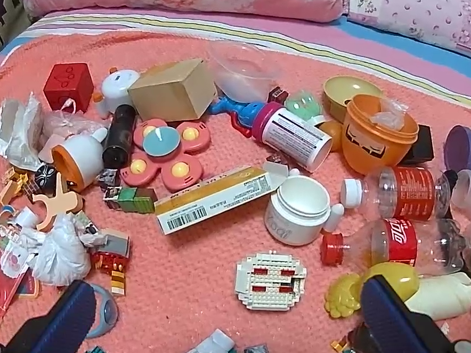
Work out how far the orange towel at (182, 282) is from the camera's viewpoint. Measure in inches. 12.7 inches
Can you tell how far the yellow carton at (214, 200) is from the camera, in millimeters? 309 millimeters
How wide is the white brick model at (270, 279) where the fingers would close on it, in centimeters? 6.6 centimeters
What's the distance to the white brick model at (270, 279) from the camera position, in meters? 0.282 meters
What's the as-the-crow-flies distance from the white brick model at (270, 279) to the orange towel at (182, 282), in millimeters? 95 millimeters
